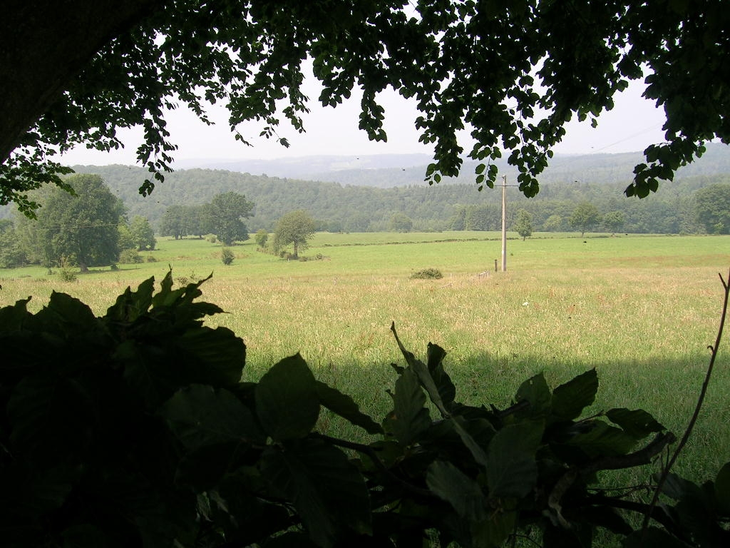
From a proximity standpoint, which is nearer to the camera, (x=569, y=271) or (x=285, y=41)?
(x=285, y=41)

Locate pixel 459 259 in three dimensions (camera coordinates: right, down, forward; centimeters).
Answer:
(1071, -166, 5634)

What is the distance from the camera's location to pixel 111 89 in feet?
14.8

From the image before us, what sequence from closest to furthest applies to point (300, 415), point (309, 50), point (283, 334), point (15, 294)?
point (300, 415) → point (309, 50) → point (283, 334) → point (15, 294)

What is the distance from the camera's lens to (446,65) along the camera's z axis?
12.7 ft

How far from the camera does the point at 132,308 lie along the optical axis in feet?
2.03

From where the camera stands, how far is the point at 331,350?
10.8m

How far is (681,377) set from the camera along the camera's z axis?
8500 millimetres

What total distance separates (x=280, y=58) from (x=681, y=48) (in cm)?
298

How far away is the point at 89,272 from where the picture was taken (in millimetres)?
58000

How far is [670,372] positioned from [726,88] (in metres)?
7.44

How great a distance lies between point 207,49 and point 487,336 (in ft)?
30.0

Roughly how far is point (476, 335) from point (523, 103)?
346 inches

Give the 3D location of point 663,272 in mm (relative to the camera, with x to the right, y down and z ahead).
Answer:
(18320, -66, 30500)

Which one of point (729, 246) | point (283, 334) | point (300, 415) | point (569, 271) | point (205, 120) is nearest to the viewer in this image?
point (300, 415)

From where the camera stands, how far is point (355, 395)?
7.08 m

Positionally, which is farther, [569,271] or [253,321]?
[569,271]

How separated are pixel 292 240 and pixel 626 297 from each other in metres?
63.5

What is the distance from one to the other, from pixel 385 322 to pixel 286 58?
10.6 metres

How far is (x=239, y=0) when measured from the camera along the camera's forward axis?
12.6 ft

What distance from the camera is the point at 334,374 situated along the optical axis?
8.69 metres

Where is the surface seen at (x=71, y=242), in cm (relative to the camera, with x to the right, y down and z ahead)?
(-3579, -387, 6059)

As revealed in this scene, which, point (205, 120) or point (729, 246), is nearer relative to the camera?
point (205, 120)
